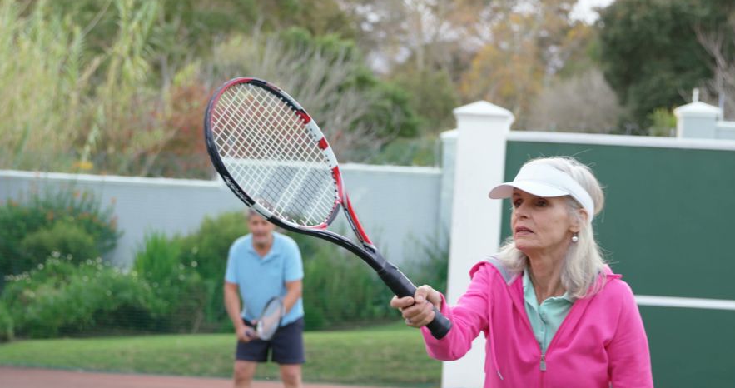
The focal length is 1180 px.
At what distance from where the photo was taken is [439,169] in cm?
1491

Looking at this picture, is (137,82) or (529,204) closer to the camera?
(529,204)

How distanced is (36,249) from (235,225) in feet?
7.20

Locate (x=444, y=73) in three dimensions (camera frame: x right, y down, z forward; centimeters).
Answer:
(241, -374, 3668)

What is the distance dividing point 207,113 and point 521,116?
36231mm

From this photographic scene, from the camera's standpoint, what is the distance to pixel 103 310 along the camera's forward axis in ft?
39.6

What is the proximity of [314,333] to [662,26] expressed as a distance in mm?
21927

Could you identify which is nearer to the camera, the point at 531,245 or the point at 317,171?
the point at 531,245

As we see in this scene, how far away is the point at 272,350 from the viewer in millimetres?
7241

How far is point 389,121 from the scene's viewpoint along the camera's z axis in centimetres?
2625

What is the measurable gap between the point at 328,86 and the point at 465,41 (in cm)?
2592

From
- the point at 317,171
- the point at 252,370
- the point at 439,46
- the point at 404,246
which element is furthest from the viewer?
the point at 439,46

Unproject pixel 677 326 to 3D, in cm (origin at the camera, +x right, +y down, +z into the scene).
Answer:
(251, 107, 955)

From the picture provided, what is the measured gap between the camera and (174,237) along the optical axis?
13125mm

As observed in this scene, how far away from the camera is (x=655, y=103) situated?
31.0 meters

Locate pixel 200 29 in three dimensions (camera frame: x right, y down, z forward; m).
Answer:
(-4.78, -4.70, 33.65)

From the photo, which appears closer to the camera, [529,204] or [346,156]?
[529,204]

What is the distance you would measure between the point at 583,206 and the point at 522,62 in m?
43.3

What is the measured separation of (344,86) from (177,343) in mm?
13874

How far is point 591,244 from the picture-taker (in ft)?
10.8

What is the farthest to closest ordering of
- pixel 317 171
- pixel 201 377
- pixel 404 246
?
pixel 404 246, pixel 201 377, pixel 317 171

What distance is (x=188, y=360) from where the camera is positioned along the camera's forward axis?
35.6ft

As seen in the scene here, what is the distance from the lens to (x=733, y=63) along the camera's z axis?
95.2 feet
